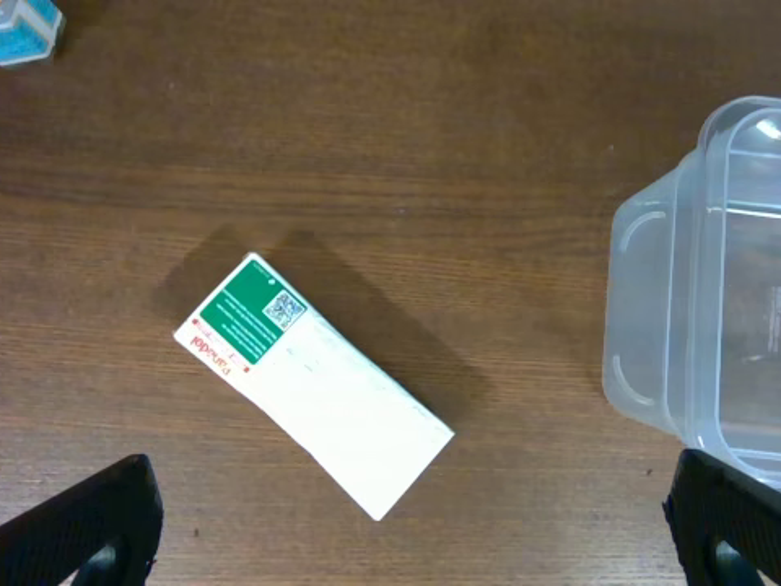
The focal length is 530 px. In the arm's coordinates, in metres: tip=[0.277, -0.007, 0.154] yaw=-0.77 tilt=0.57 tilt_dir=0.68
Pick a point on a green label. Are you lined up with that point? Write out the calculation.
Green label: at (253, 310)
Where the gripper would land: (393, 405)
Offset right in the image ≈ -0.062 m
Offset up in the image ≈ 0.041 m
Image right, in the arm's axes = (cos(yaw), sin(yaw)) = (cos(-0.77), sin(-0.77)) = (0.718, -0.696)
Image up, in the arm's axes = (-sin(yaw), cos(yaw)) = (0.696, 0.718)
Move = offset right · image right + offset up · image up = -0.062 · (0.718, -0.696) + 0.041 · (0.696, 0.718) = (-0.016, 0.073) m
Target = tip + move = (0.277, -0.007) + (-0.016, 0.073) = (0.261, 0.066) m
Length of the move = √((-0.016)² + 0.073²) = 0.075 m
Lined up (within 0.02 m)? 0.075 ≥ 0.02, so no
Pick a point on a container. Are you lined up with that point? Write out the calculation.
Container: at (770, 357)
Where the gripper would land: (393, 405)
Offset right in the image ≈ 0.200 m
Offset up in the image ≈ 0.022 m
Image right, in the arm's axes = (cos(yaw), sin(yaw)) = (cos(-0.77), sin(-0.77)) = (0.718, -0.696)
Image up, in the arm's axes = (-sin(yaw), cos(yaw)) = (0.696, 0.718)
Move = offset right · image right + offset up · image up = 0.200 · (0.718, -0.696) + 0.022 · (0.696, 0.718) = (0.159, -0.123) m
Target = tip + move = (0.277, -0.007) + (0.159, -0.123) = (0.436, -0.130) m
Length of the move = √(0.159² + (-0.123)²) = 0.201 m
Lined up (within 0.02 m)? 0.201 ≥ 0.02, so no
